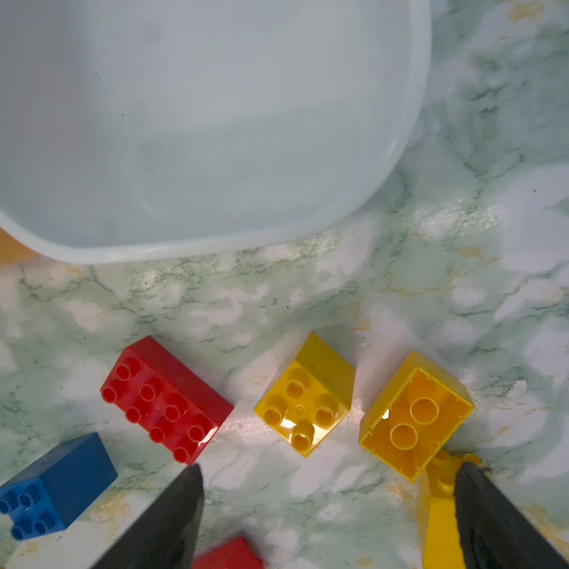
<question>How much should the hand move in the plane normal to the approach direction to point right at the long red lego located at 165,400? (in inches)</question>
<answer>3.3 to the left / 1.7 down</answer>
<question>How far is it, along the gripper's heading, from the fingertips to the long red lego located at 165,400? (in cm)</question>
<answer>7.5</answer>
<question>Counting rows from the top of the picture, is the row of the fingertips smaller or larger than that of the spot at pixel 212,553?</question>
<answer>Smaller</answer>
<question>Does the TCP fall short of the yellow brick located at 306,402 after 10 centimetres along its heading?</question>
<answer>No</answer>
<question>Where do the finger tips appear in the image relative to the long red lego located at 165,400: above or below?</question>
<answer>Below</answer>
